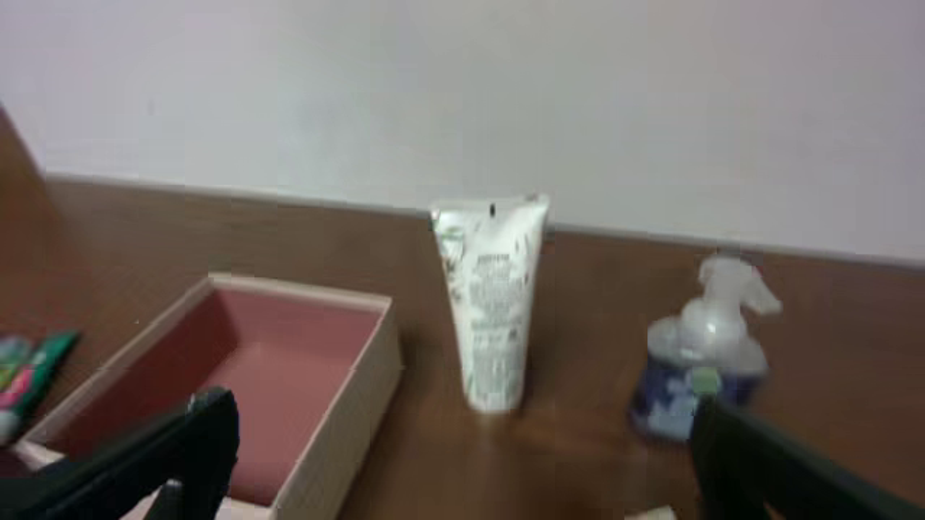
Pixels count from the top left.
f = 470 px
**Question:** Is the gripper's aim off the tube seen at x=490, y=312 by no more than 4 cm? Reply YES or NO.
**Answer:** NO

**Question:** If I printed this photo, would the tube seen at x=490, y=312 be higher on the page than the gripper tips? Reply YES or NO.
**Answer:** YES

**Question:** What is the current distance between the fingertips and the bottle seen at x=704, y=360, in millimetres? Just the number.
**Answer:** 286

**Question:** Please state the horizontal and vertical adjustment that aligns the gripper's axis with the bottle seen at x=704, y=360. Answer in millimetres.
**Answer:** 169 to the right; 127 down

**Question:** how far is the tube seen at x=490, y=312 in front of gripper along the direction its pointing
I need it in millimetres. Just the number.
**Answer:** 211

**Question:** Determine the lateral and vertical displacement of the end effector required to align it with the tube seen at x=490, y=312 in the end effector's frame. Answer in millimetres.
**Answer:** 21 to the right; 100 down

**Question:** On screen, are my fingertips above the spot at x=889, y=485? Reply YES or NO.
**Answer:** YES

